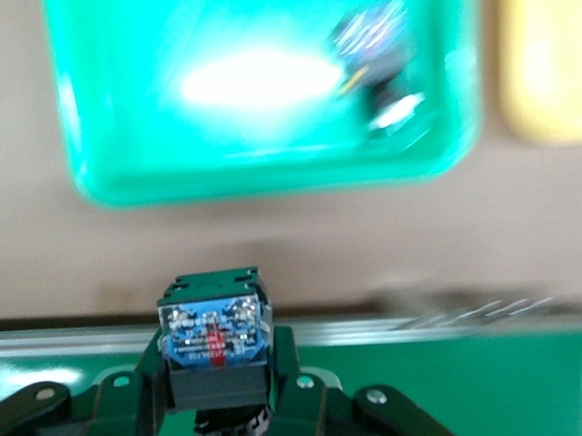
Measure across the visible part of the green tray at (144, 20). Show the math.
True span ≈ 27.3 cm
Opposite edges: (56, 77), (479, 77)
Apparent span = 479 − 56 = 423 px
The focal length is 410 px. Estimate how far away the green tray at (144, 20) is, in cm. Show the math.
Depth = focal length × true span / apparent span = 410 × 27.3 / 423 = 26.5 cm
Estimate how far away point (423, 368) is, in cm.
22.7
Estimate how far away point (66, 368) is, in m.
0.231
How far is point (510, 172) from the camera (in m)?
0.276
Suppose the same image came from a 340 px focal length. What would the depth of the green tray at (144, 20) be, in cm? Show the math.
Depth = focal length × true span / apparent span = 340 × 27.3 / 423 = 21.9 cm
